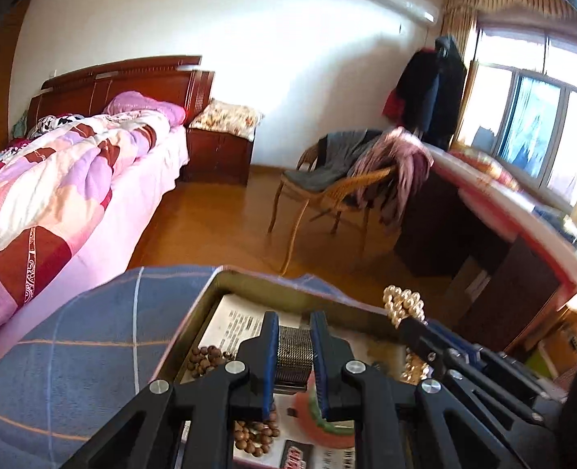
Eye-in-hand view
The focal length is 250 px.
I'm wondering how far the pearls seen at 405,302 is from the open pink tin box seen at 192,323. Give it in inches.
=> I'd say 6.4 in.
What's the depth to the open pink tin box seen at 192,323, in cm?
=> It's roughly 18.1 cm from the lens.
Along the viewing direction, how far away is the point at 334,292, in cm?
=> 30.9 cm, roughly.
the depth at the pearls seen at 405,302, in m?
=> Roughly 0.154 m from the viewpoint.
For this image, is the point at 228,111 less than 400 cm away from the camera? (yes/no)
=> yes
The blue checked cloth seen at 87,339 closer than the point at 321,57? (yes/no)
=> yes
